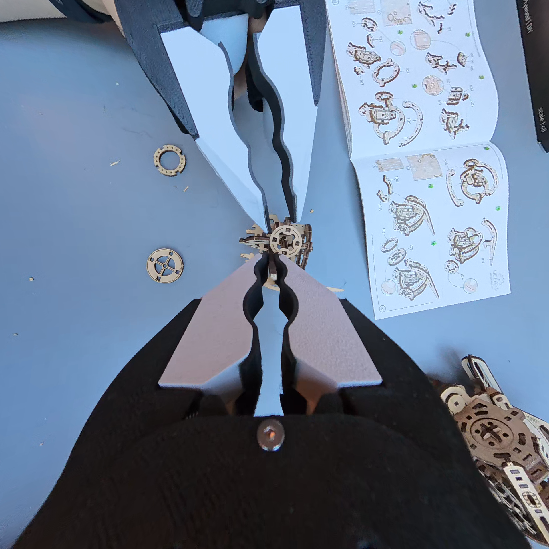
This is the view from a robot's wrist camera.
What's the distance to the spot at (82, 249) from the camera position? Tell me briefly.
I'd say 19.4 cm.
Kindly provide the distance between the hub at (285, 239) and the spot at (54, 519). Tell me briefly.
14.3 cm
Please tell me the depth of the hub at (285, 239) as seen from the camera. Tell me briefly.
15.8 cm, roughly.
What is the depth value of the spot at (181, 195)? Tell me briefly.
About 20.0 cm from the camera.
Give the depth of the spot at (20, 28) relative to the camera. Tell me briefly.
Estimated at 18.7 cm.
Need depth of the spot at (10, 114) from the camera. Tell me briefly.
18.7 cm or so.
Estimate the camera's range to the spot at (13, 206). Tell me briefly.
It's about 18.9 cm away.
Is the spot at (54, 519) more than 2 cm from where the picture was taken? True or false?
true
